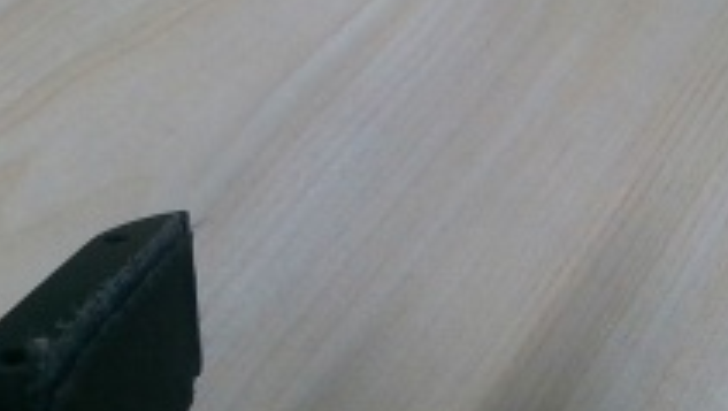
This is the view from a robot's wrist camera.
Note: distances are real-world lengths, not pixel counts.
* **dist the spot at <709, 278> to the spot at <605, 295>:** 2 cm
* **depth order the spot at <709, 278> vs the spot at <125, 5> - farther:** the spot at <125, 5>
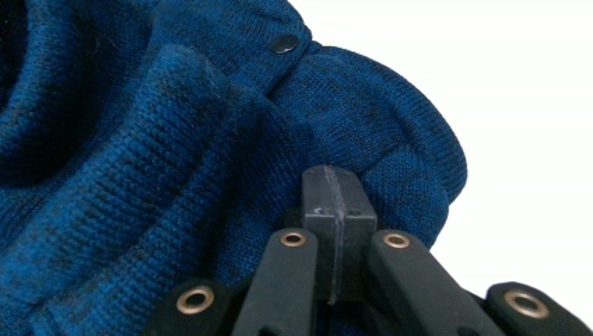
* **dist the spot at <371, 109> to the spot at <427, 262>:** 7 cm
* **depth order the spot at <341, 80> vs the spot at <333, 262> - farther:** the spot at <341, 80>
